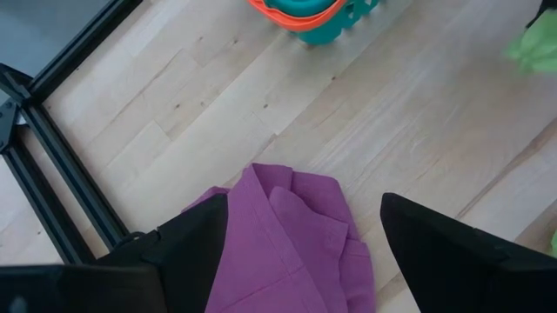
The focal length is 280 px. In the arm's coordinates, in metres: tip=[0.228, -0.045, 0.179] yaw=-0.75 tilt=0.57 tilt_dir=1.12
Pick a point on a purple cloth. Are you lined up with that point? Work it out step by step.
Purple cloth: pixel (296, 239)
Spot straight below the gripper: (324, 211)
Gap right in the image ≈ -0.023 m
Gap up in the image ≈ -0.024 m
Image right, in the arm's axes = (cos(yaw), sin(yaw)) = (cos(-0.75), sin(-0.75)) = (0.732, -0.682)
Image up, in the arm's axes = (-sin(yaw), cos(yaw)) = (0.682, 0.732)
Move = gap right × image right + gap up × image up = -0.023 × (0.732, -0.682) + (-0.024) × (0.682, 0.732) = (-0.033, -0.002) m
New position = tip + move = (0.228, -0.045) + (-0.033, -0.002) = (0.195, -0.047) m
Distance to move = √((-0.033)² + (-0.002)²) = 0.033 m
Lined up (within 0.02 m)? 0.033 ≥ 0.02, so no
